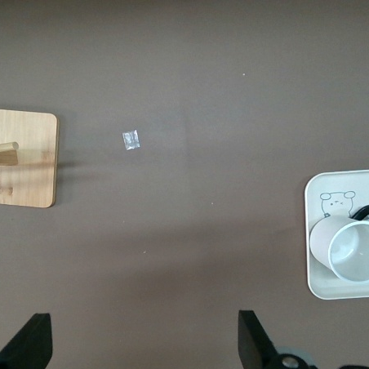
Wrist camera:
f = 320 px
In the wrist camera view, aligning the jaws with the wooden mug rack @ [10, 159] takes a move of 0.244 meters to the left and 0.096 meters up.
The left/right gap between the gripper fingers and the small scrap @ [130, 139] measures 0.052 meters to the left.
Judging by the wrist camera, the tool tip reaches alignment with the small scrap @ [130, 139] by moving up.
